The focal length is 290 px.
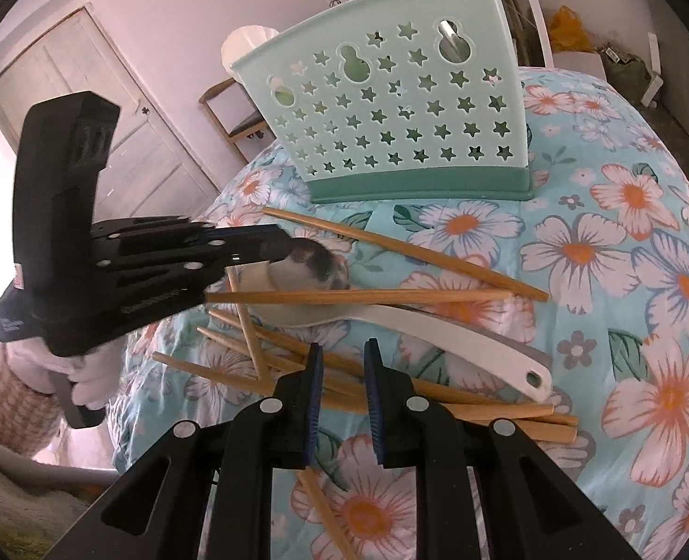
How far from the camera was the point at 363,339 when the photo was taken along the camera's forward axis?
14.0 cm

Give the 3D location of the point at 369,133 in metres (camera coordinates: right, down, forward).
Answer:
(0.016, -0.096, 0.170)

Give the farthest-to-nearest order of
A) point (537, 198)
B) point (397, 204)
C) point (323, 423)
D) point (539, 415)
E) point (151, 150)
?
point (151, 150), point (397, 204), point (537, 198), point (323, 423), point (539, 415)

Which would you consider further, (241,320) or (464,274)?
(241,320)

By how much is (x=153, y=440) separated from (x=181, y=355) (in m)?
0.072

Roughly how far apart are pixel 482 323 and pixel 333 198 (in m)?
0.157

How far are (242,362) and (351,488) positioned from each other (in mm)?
98

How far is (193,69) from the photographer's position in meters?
1.213

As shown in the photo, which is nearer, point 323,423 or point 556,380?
point 556,380

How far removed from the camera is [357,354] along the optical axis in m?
0.136

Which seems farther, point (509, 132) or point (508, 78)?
point (509, 132)

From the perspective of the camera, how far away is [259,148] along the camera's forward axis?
1636 mm

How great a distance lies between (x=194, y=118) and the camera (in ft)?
4.499

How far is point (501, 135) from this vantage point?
131 millimetres

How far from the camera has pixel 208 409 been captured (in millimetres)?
148

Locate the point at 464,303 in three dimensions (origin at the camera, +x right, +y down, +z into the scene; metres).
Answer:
(0.057, 0.011, 0.128)

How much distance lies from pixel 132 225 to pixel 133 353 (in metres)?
0.165

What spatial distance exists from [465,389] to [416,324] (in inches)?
1.49

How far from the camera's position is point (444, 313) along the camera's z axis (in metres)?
0.130

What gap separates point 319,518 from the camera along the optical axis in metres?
0.090

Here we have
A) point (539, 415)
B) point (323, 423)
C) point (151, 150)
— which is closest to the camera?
point (539, 415)

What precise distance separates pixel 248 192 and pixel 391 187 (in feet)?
0.525

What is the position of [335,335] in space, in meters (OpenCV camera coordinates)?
(-0.005, 0.029, 0.148)
